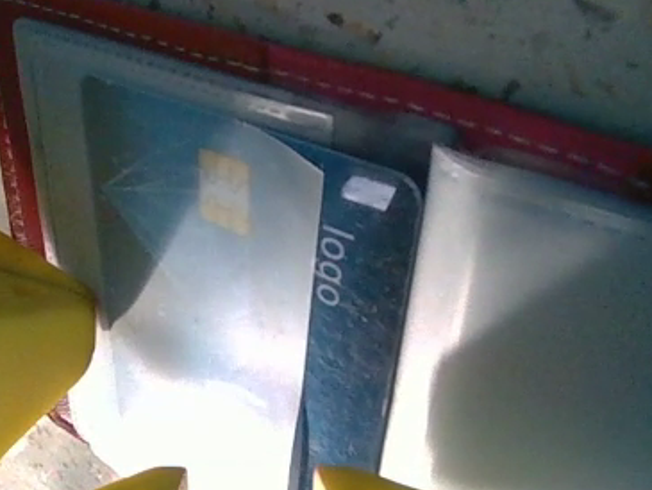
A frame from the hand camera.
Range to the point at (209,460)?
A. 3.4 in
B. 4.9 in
B. 4.9 in
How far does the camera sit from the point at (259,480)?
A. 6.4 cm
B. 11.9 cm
B. 11.9 cm
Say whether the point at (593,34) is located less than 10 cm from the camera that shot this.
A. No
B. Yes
B. Yes
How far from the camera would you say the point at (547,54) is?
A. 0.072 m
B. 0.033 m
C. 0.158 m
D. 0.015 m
A. 0.072 m
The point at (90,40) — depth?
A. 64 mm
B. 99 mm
B. 99 mm
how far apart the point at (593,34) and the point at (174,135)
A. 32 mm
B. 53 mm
B. 53 mm
